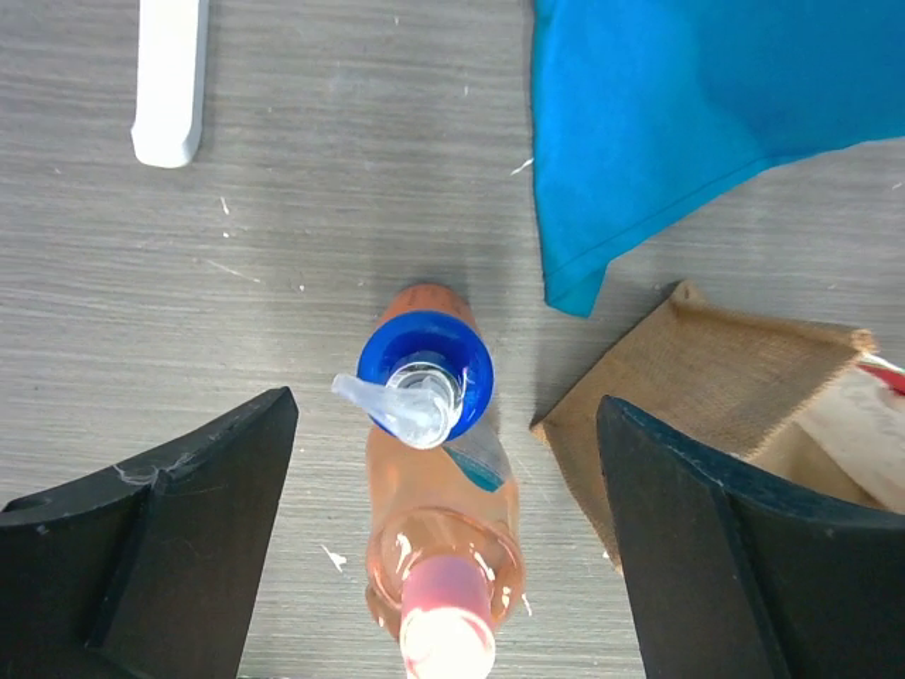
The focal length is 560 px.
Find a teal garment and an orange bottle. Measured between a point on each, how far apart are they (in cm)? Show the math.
Teal garment: pixel (668, 99), depth: about 32.6 cm
Orange bottle: pixel (444, 558), depth: about 19.0 cm
Difference across the image: about 25.4 cm
Depth difference = 32.6 - 19.0 = 13.6 cm
Straight-line distance = sqrt(difference across the image^2 + depth difference^2) = sqrt(25.4^2 + 13.6^2) = 28.8 cm
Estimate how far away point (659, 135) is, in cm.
33.1
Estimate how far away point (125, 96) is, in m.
0.32
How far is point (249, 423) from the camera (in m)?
0.12
